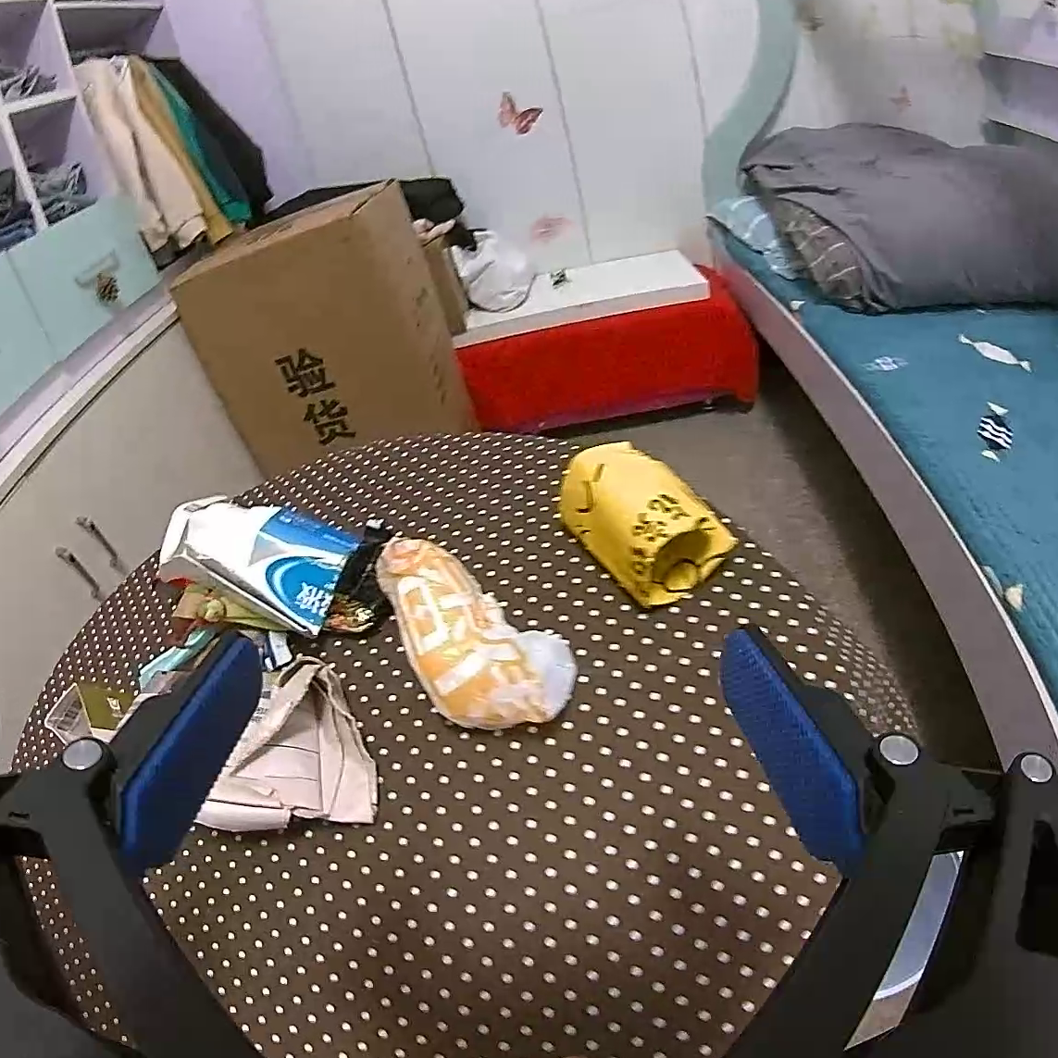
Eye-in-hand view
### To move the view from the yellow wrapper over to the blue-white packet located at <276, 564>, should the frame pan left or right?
Left.

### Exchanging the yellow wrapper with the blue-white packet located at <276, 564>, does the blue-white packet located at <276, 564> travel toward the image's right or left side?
Right.

